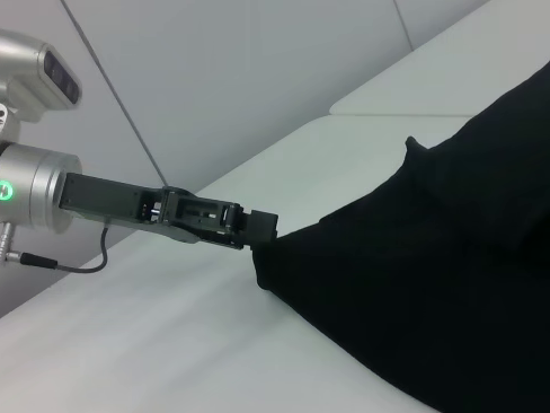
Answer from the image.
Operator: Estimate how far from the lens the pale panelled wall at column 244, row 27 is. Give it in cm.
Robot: 85.0 cm
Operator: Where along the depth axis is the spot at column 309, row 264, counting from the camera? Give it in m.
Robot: 0.495 m
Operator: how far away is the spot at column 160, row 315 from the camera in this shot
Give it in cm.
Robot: 56.1 cm
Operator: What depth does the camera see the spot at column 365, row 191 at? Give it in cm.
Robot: 59.2 cm
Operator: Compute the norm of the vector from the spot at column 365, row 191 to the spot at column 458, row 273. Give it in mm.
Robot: 190 mm
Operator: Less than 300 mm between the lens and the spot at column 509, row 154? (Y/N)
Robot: N
